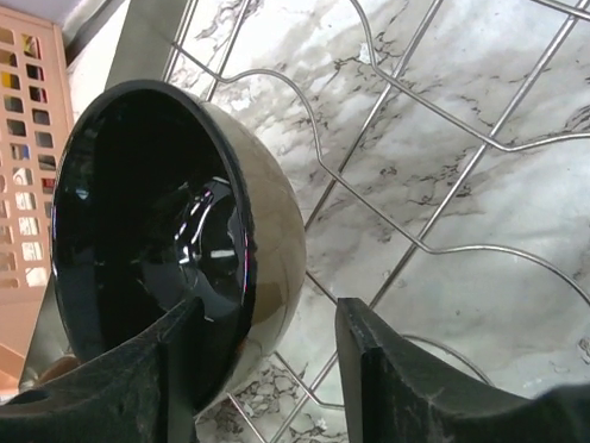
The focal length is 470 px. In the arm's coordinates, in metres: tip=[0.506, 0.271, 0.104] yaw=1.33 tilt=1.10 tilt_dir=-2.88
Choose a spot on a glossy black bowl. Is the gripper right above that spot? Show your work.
Glossy black bowl: pixel (175, 207)
Spot straight below the gripper: (401, 290)
Offset right in the picture ≈ -0.056 m
Offset up in the picture ≈ 0.035 m
Picture right, in the arm's axes = (cos(yaw), sin(yaw)) = (cos(1.33), sin(1.33)) = (0.238, 0.971)
Picture up, in the arm's axes = (-sin(yaw), cos(yaw)) = (-0.971, 0.238)
Move = offset right * picture right + offset up * picture up = -0.056 * (0.238, 0.971) + 0.035 * (-0.971, 0.238) = (-0.047, -0.046) m
New position = tip + move = (0.506, 0.271) + (-0.047, -0.046) = (0.459, 0.225) m
Length of the move = sqrt((-0.047)^2 + (-0.046)^2) = 0.066 m
Lined up (within 0.02 m)? 0.066 >= 0.02, so no
